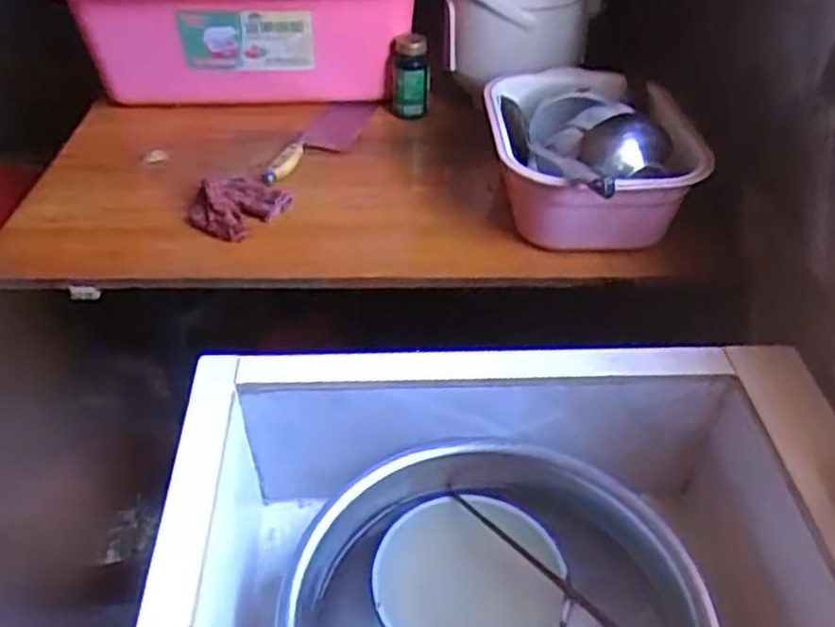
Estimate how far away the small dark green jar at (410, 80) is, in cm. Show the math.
Edges: (410, 33), (410, 118)
Real size ≈ 12.3 cm
Size in pixels = 118 − 33 = 85 px
Focal length ≈ 730 px
Depth = focal length × real size / size in pixels = 730 × 12.3 / 85 = 105.6 cm
